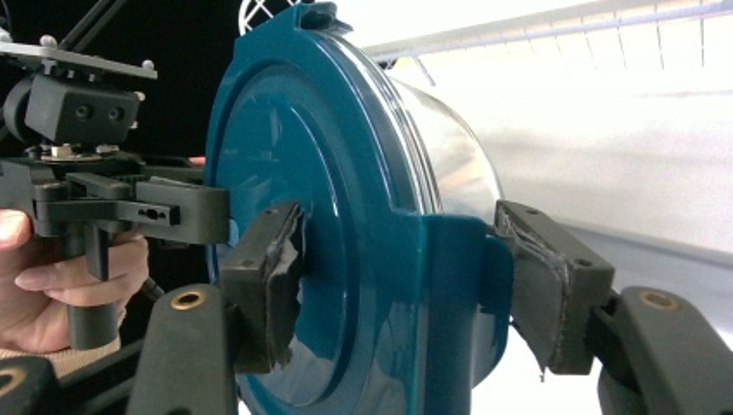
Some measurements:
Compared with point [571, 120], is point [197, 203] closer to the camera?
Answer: yes
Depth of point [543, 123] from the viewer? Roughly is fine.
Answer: 36cm
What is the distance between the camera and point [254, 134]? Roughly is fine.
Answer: 14cm
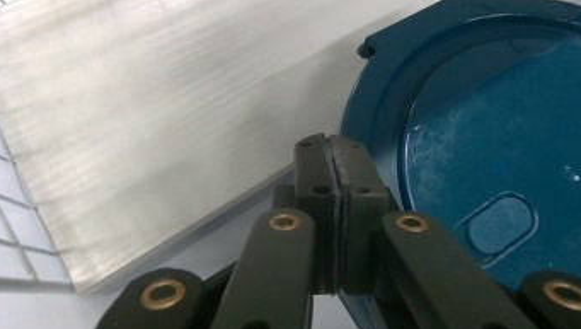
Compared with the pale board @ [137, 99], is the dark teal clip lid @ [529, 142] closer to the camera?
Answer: yes
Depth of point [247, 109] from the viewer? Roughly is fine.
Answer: 18cm
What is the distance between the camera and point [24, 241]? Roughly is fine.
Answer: 14cm
